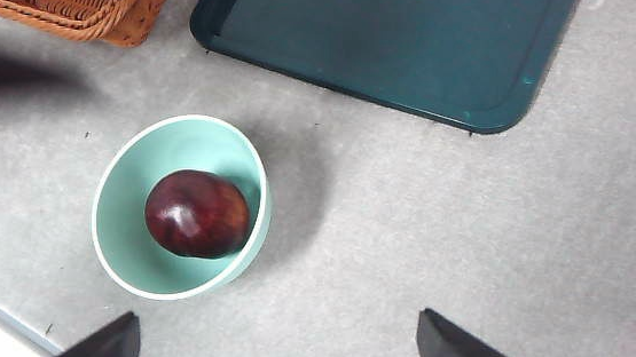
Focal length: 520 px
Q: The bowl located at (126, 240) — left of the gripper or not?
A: yep
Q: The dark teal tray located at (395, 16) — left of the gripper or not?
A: nope
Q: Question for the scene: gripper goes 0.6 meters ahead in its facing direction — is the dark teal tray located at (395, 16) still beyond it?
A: nope
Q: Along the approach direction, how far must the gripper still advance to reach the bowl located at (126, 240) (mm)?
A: 211 millimeters
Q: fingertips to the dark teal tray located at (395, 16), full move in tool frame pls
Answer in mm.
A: 84 millimeters to the right, then 63 millimeters up, then 292 millimeters forward
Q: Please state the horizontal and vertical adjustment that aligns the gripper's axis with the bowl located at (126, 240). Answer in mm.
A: 103 millimeters to the left, then 77 millimeters down
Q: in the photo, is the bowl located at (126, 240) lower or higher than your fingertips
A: higher
